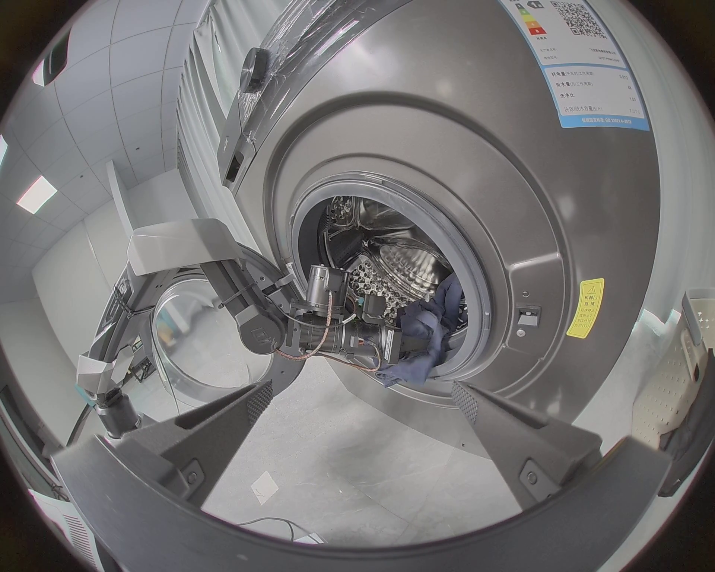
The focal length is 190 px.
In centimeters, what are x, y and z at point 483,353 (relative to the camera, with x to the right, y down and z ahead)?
(13.7, 7.5, 18.2)

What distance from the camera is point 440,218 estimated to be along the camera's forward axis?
141 mm

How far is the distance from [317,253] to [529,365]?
0.36 meters

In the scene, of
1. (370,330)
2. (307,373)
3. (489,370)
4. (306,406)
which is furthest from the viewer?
(307,373)

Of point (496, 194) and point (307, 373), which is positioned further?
point (307, 373)

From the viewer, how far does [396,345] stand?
25.1cm

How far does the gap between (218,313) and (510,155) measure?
49.6cm

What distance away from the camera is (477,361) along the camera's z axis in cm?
19.4

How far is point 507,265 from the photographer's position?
0.13 meters

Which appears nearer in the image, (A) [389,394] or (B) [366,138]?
(B) [366,138]

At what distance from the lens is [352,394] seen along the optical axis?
655 millimetres

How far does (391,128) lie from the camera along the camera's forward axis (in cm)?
12.3

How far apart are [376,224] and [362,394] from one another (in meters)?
0.53

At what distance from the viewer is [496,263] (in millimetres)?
133

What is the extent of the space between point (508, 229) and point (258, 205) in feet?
1.21

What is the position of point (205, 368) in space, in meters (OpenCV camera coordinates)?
(-0.384, 0.209, 0.386)

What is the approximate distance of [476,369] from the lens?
0.20 meters

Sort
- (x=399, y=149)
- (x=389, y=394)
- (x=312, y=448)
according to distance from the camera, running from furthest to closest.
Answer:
(x=312, y=448)
(x=389, y=394)
(x=399, y=149)

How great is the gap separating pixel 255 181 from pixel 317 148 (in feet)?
0.53

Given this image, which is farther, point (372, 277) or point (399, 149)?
point (372, 277)

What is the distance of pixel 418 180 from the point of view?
13.9cm

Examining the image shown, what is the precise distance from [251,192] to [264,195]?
5.3 cm

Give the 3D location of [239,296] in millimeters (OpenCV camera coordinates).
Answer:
(-148, 14, 219)
